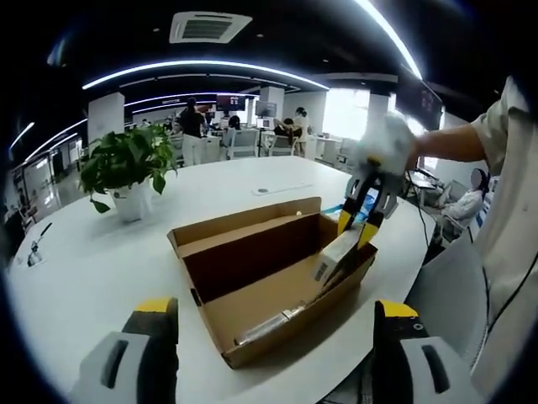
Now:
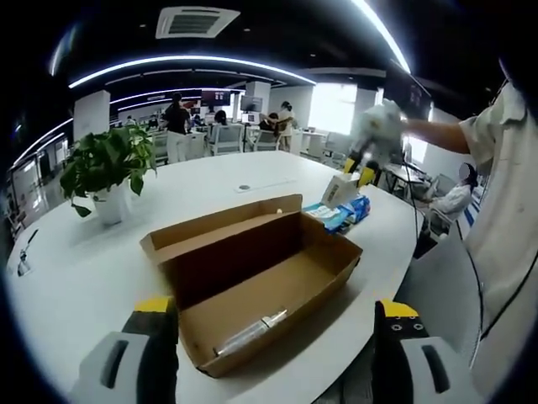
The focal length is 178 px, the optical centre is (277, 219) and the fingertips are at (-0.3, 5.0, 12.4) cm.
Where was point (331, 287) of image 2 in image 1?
[346, 284]
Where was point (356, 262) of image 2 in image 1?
[371, 261]
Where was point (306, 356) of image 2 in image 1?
[323, 349]
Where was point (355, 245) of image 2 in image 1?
[370, 245]
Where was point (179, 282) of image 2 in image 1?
[201, 277]
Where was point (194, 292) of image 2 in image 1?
[216, 286]
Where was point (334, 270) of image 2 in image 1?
[350, 269]
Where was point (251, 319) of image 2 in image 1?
[271, 312]
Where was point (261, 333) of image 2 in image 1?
[281, 325]
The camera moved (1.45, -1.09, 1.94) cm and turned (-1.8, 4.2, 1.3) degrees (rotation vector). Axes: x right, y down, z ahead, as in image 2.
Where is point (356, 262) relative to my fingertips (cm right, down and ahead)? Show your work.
Match in image 1: (371, 261)
Lens distortion: too large to triangulate
Depth by eye ~ 28.2 cm
Right of the camera ~ 13.9 cm
Down from the camera ~ 7.4 cm
Offset = (right, down, depth) - fingertips = (13.9, 7.4, 28.2) - (-0.3, 5.0, 12.4) = (14.2, 2.4, 15.8) cm
Would the fingertips close on that exact spot? no
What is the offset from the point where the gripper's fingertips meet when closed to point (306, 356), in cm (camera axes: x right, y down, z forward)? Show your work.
Match in image 1: (323, 349)
Lens distortion: too large to triangulate
Depth by eye ~ 19.7 cm
Right of the camera ~ 4.2 cm
Down from the camera ~ 19.6 cm
Offset = (right, down, depth) - fingertips = (4.2, 19.6, 19.7) - (-0.3, 5.0, 12.4) = (4.5, 14.6, 7.3) cm
Would the fingertips close on that exact spot? no
